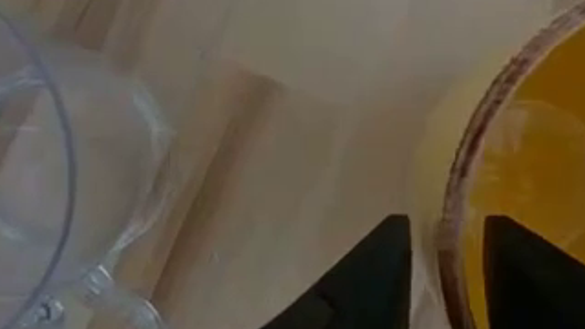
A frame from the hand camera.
camera to the spot at pixel 499,8 distance pls
(a) 11.4 inches (b) 7.3 inches
b
In this picture, how far from the camera is the spot at pixel 198,11?
(a) 7.5 inches (b) 3.9 inches (c) 14.2 inches (d) 27.0 inches
a
Need depth of the spot at pixel 297,86 from the camera.
(a) 13.9 inches (b) 7.5 inches (c) 25.8 inches
b
Tell me the distance from the viewpoint to the spot at pixel 97,231.
(a) 16.7 inches (b) 36.0 inches (c) 3.6 inches (d) 7.7 inches
d
The spot at pixel 229,95 — depth?
(a) 7.5 inches (b) 4.9 inches
a
How far does the camera sit from the spot at pixel 525,170?
(a) 1.5 inches (b) 3.2 inches (c) 6.9 inches (d) 0.7 inches
c
